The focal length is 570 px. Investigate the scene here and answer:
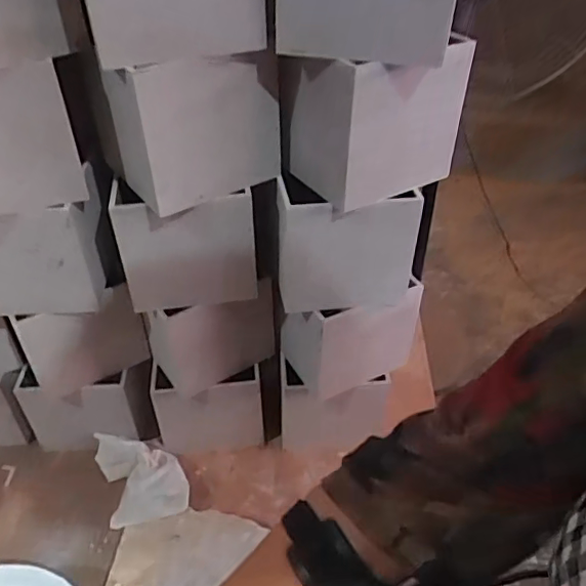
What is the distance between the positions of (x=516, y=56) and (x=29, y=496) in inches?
41.22

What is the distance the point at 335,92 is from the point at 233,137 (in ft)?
0.29

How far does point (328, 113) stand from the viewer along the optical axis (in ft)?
1.39

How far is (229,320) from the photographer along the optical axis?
21.71 inches

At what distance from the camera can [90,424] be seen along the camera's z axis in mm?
625

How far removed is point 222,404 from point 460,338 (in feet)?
4.16

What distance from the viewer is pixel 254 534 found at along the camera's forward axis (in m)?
0.56

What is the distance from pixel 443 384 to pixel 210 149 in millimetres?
1318

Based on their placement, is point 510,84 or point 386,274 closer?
point 386,274

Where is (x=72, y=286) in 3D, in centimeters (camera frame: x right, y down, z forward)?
(-19.1, -0.6, 49.5)

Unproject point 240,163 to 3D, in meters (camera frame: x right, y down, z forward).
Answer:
(-0.042, -0.102, 0.450)

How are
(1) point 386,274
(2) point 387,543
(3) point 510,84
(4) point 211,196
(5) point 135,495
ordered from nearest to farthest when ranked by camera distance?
(2) point 387,543
(4) point 211,196
(1) point 386,274
(5) point 135,495
(3) point 510,84

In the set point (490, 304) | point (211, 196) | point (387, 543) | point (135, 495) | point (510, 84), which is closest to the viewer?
point (387, 543)

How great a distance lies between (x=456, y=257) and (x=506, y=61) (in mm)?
1079

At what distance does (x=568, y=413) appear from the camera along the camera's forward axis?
28.0 cm

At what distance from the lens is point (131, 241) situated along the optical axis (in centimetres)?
46.2

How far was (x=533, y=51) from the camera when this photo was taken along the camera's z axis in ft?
3.49

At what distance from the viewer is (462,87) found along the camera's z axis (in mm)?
423

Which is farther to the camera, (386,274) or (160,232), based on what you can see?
(386,274)

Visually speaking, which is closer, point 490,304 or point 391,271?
point 391,271

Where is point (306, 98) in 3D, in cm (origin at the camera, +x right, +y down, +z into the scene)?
(1.0, -14.1, 41.6)

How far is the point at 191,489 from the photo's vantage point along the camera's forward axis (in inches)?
23.84

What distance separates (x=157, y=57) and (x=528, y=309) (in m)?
1.66
